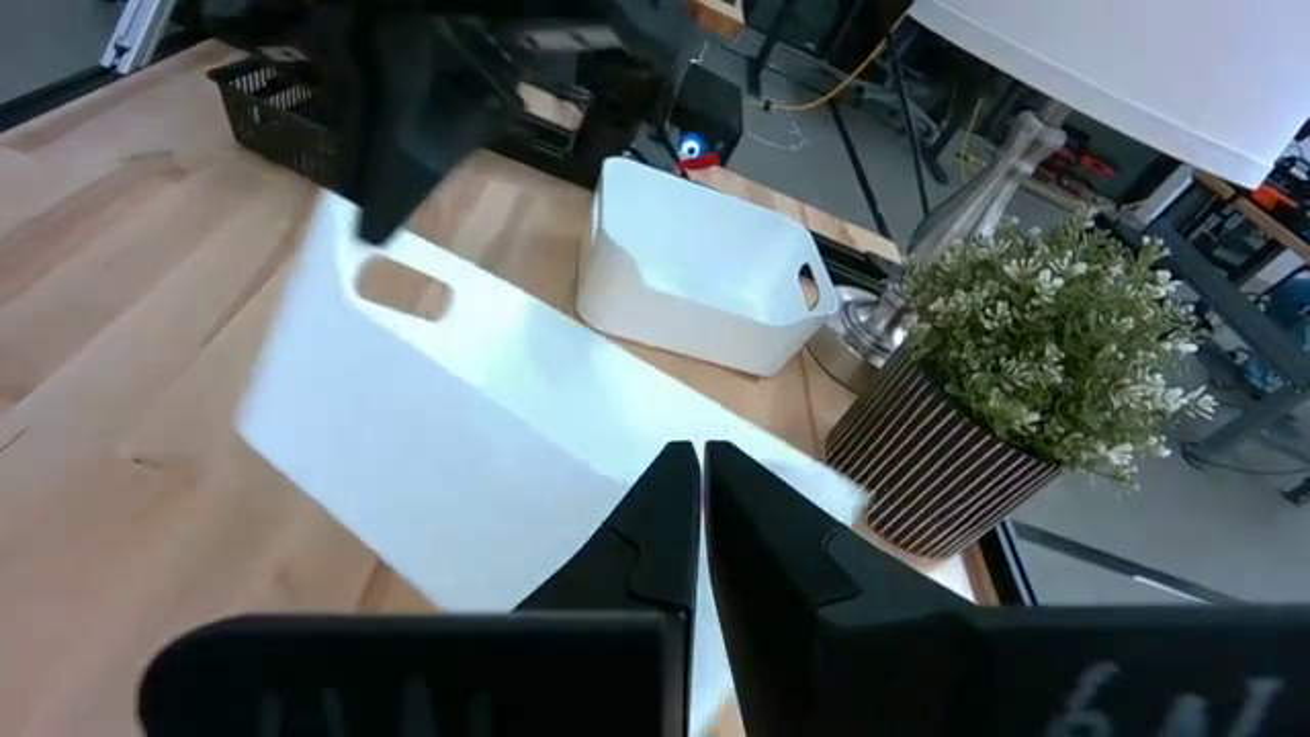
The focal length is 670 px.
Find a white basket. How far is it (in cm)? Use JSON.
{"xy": [699, 258], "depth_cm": 60.3}
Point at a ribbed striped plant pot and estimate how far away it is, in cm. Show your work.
Pixel: (944, 473)
Endpoints: (850, 410), (997, 523)
Size in the image = sqrt((997 - 850)**2 + (523 - 410)**2) = 185 px
True size ~ 12.0 cm
Distance from the camera = focal length * true size / size in the image = 670 * 12.0 / 185 = 43.5 cm
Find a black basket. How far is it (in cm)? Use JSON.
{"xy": [260, 113], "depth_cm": 47.0}
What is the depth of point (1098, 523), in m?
2.19
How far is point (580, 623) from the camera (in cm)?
3.6
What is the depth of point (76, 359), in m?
0.33
